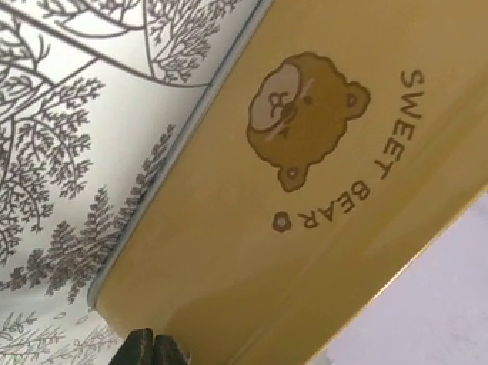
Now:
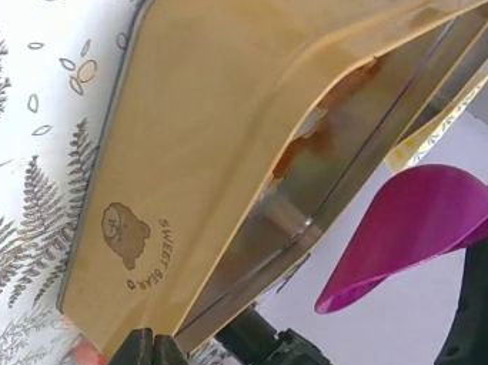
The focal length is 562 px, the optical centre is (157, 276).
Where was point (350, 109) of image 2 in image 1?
hidden
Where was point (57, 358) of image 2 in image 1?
out of view
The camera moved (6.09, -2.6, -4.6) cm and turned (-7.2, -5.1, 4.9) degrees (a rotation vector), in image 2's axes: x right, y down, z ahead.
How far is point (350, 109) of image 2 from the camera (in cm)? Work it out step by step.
Match in image 1: hidden, so can't triangulate
Estimated depth ~ 32.1 cm
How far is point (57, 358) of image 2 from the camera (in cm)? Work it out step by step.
Match in image 1: out of view, so can't triangulate
Estimated depth ~ 33.2 cm
